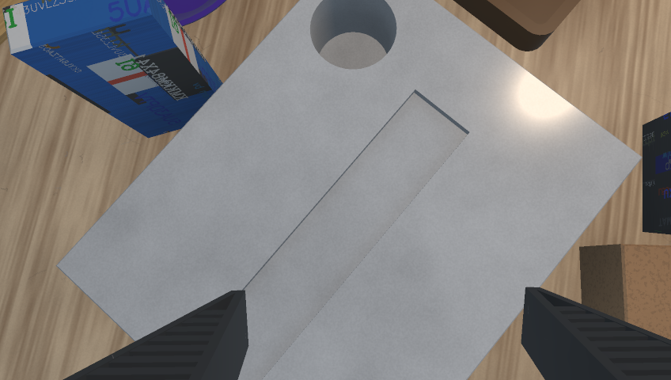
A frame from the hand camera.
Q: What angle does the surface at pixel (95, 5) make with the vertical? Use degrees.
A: 90°
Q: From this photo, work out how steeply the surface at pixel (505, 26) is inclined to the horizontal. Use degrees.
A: 90°
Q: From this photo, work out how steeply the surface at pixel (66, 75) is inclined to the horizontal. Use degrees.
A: 90°
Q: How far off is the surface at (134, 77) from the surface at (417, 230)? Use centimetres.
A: 11.7 cm
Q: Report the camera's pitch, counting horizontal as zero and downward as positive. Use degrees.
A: 81°
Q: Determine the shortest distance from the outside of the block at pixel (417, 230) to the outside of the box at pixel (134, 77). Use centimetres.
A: 0.7 cm
